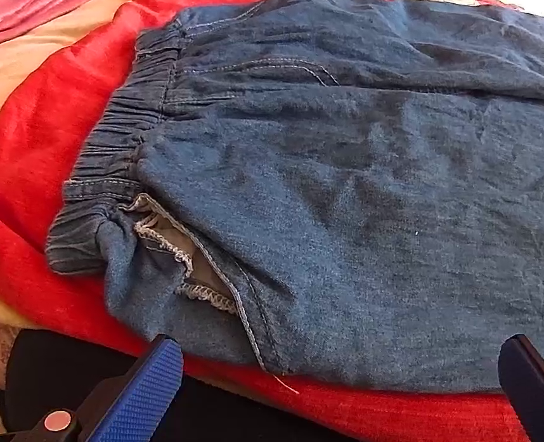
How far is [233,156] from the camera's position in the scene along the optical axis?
7.29 inches

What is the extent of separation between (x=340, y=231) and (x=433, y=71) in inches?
5.16

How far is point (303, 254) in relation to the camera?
157 mm

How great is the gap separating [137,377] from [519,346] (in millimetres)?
100

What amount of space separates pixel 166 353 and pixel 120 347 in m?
0.063

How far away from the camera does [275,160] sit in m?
0.188

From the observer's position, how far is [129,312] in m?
0.142

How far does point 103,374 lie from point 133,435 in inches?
3.07

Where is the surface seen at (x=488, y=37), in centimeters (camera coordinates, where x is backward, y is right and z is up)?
(-28.6, 18.9, 17.1)

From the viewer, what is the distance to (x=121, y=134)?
187 mm

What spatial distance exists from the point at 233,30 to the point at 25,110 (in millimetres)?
151

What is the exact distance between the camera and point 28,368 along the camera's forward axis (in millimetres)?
153

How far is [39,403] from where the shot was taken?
14.1cm

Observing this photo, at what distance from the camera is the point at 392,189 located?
0.591ft

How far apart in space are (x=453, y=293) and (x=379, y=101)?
0.375 ft

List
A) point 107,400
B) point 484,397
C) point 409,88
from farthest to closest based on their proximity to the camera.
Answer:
point 409,88 > point 484,397 > point 107,400

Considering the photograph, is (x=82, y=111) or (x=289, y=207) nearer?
(x=289, y=207)

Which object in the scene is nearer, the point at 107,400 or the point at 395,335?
the point at 107,400

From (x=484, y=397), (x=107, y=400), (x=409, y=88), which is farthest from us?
(x=409, y=88)

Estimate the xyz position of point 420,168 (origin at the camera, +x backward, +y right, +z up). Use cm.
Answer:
(-18.8, 7.5, 2.7)

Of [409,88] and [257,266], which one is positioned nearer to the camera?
[257,266]

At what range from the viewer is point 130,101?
7.94 inches

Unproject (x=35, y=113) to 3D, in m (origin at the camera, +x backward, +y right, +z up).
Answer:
(-0.222, -0.162, 0.072)
